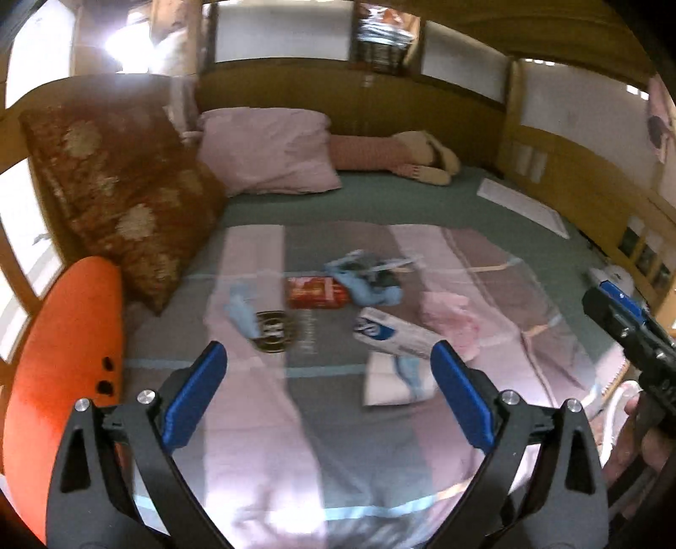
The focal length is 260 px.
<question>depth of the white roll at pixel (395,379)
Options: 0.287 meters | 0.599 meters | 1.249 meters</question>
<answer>0.287 meters</answer>
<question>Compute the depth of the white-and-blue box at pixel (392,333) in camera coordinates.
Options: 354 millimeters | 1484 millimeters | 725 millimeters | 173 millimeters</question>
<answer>354 millimeters</answer>
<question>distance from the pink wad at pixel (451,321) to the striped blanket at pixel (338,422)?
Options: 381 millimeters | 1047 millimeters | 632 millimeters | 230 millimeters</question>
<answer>230 millimeters</answer>
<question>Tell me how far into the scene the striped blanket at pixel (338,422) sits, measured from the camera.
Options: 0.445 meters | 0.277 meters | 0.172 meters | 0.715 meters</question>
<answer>0.277 meters</answer>
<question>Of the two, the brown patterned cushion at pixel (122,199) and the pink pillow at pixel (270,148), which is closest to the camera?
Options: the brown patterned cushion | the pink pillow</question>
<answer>the brown patterned cushion</answer>
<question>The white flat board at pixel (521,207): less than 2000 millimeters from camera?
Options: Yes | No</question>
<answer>Yes</answer>
